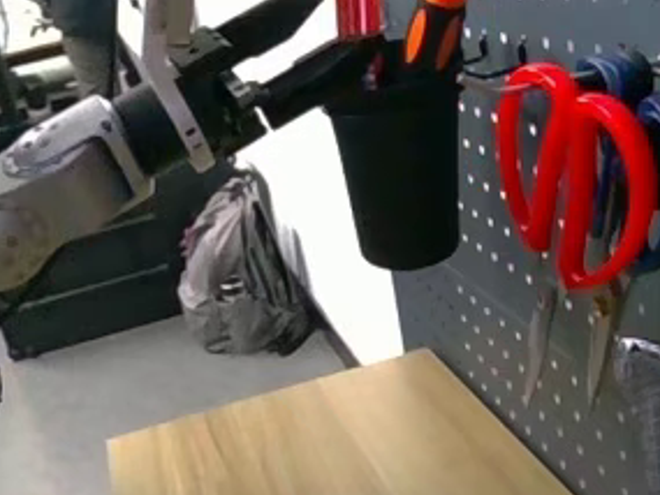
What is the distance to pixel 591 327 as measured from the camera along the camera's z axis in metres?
0.511

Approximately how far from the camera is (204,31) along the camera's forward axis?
467mm

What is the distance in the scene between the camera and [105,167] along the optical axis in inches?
17.68

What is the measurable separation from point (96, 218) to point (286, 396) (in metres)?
0.345

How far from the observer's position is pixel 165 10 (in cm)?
44.2

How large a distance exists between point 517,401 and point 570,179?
311 millimetres

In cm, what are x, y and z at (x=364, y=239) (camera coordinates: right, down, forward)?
(1.9, -0.4, 52.9)

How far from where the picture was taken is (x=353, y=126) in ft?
1.555

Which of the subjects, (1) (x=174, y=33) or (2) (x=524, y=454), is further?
(2) (x=524, y=454)

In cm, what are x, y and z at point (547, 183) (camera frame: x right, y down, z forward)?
(8.6, -2.5, 38.1)

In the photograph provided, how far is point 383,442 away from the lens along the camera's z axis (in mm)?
671

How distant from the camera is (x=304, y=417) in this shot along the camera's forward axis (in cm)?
72.7

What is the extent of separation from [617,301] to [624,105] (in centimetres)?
8.6

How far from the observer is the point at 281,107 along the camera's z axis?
45.9 centimetres

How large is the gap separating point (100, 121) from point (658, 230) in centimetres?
25.6

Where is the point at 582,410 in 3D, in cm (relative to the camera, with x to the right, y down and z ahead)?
(14.7, 9.7, 55.3)

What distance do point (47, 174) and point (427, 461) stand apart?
1.124 ft

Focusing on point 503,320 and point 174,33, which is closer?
point 174,33

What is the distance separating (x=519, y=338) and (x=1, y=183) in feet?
1.143

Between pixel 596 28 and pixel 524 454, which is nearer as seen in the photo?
pixel 596 28

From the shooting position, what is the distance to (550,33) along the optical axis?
45.8cm
